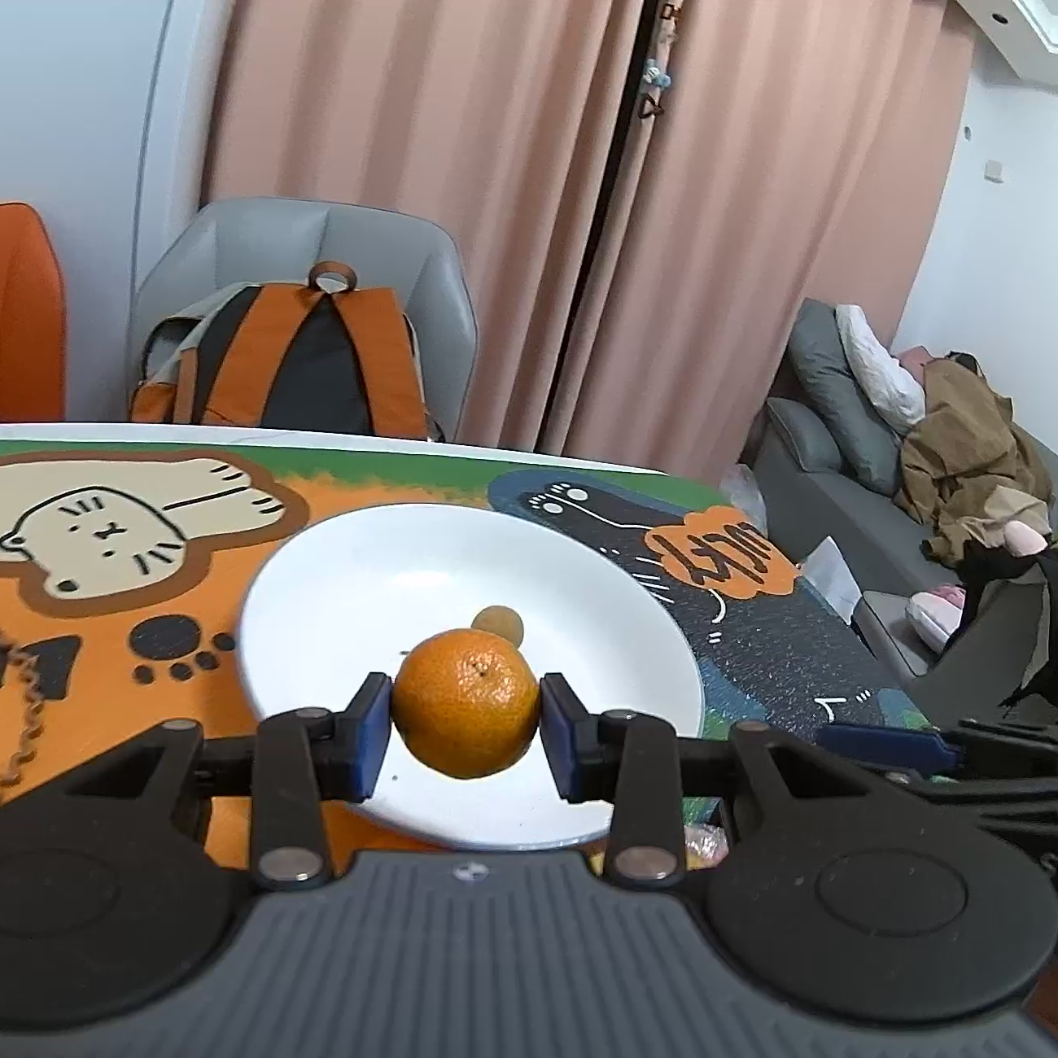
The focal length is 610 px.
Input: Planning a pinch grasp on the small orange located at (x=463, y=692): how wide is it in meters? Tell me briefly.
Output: About 0.032 metres across.
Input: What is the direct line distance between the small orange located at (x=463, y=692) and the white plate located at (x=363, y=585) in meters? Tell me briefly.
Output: They're about 0.183 metres apart.
